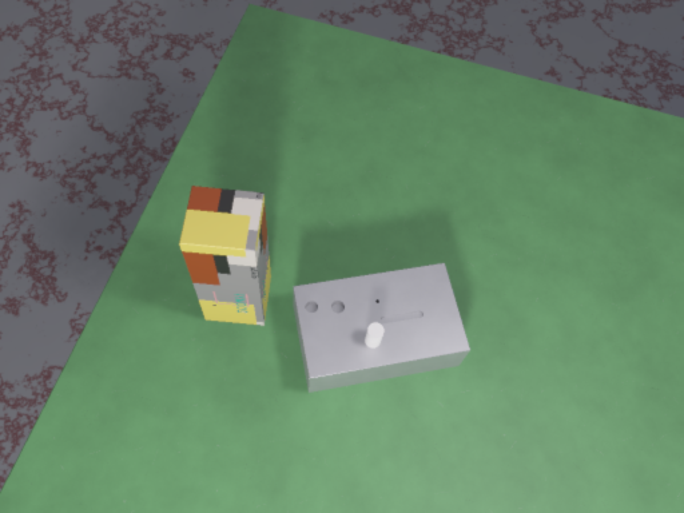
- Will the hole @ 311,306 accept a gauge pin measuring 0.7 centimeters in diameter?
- Yes.
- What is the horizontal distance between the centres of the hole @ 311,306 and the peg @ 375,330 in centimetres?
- ~7.7 centimeters.
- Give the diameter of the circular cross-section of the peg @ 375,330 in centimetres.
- ~1.7 centimeters.
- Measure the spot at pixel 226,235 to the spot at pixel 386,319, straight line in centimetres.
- ~21.7 centimeters.
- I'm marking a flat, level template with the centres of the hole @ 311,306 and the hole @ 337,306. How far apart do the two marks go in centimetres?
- ~2.9 centimeters.
